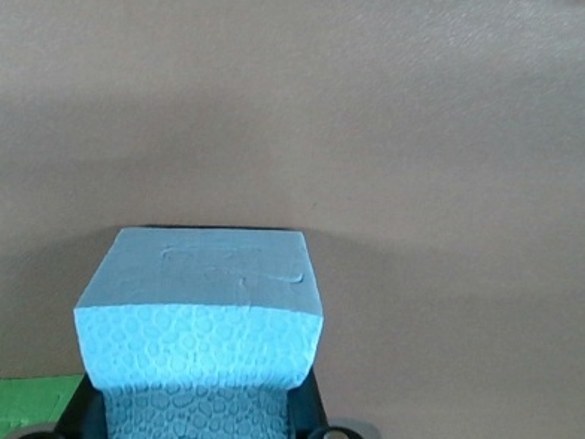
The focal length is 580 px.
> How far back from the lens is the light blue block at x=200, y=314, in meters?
0.136 m
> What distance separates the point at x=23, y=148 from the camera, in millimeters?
186 mm
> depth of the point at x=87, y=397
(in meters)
0.136 m
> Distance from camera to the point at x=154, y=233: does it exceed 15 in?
no
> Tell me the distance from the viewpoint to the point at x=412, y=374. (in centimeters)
21.7 cm
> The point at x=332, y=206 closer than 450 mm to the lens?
yes
